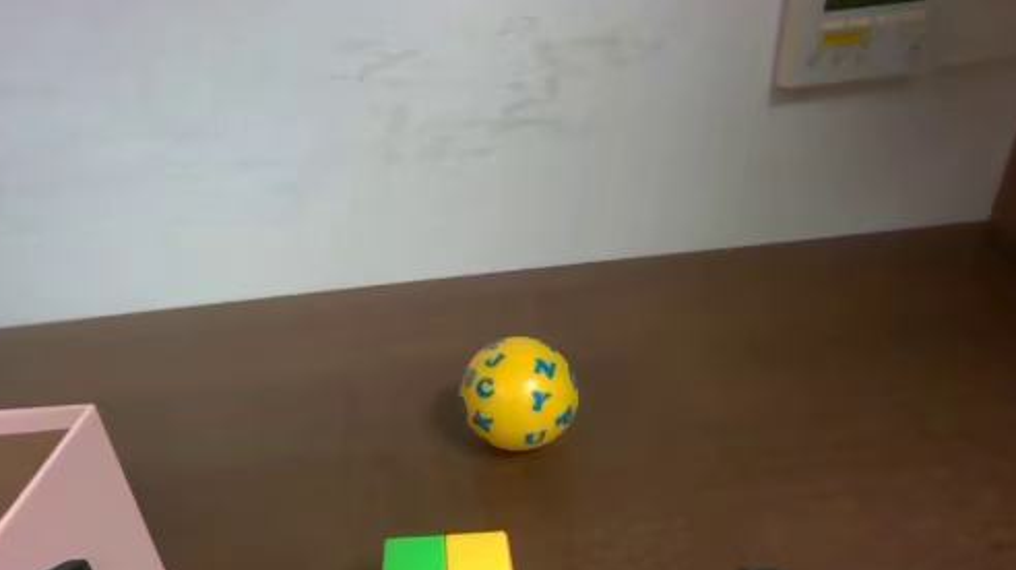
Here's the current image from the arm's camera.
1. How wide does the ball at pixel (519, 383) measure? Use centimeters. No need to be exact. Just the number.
6
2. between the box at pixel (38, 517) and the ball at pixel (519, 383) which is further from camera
ball
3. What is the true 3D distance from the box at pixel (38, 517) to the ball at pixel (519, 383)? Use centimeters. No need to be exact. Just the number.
23
